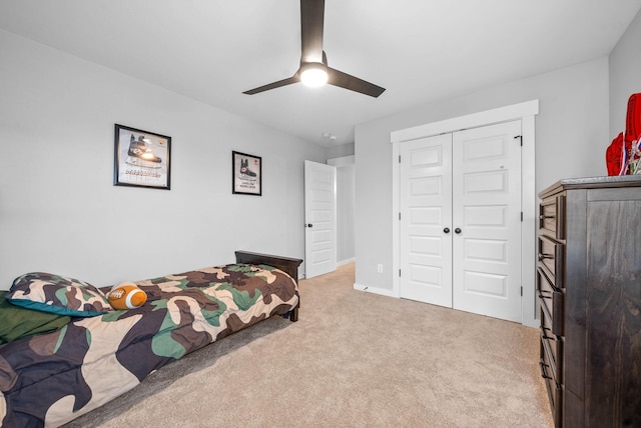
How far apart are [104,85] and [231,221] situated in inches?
73.6

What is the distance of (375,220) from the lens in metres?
3.69

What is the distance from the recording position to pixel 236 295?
2.10 m

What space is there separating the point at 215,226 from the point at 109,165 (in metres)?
1.25

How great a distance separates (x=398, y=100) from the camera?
3084 mm

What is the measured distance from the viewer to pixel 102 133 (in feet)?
7.77

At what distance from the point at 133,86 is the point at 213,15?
1.38 metres

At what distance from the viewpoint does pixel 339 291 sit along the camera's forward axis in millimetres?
3703

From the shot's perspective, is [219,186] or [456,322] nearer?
[456,322]

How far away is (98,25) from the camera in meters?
1.86

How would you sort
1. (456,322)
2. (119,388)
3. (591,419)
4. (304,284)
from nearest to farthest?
(591,419) → (119,388) → (456,322) → (304,284)

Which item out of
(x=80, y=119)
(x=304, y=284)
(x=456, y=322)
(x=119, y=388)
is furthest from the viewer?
(x=304, y=284)

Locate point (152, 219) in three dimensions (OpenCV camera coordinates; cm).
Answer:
(-175, 6, 270)

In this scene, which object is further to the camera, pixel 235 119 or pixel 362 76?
pixel 235 119

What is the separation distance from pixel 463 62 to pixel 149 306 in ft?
10.5

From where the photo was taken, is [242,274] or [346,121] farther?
[346,121]

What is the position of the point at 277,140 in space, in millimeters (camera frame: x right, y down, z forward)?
(-680, -1176, 4133)

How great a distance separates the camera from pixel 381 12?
68.3 inches

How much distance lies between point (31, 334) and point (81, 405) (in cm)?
44

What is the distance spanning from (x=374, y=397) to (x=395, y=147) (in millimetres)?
2827

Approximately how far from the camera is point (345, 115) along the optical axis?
3537mm

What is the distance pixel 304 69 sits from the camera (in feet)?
5.45

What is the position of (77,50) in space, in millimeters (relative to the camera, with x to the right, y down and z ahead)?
(-2010, -1355, 2141)
